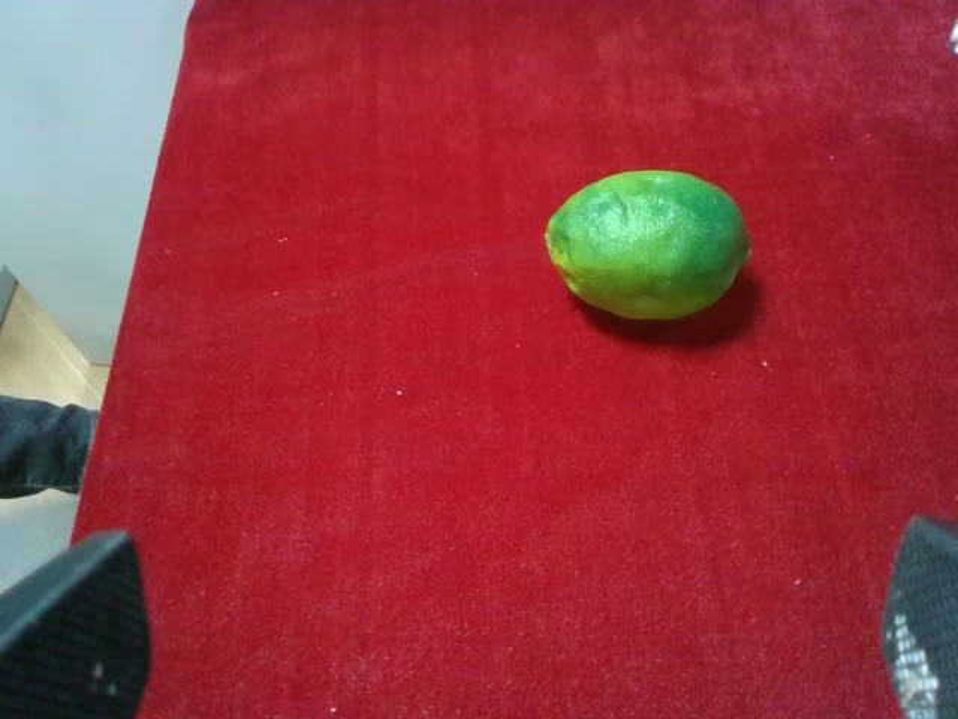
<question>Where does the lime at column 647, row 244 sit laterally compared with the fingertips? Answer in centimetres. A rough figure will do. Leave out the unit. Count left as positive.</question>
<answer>-6</answer>
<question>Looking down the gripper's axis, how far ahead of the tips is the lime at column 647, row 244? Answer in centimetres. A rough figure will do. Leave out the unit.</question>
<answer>24</answer>
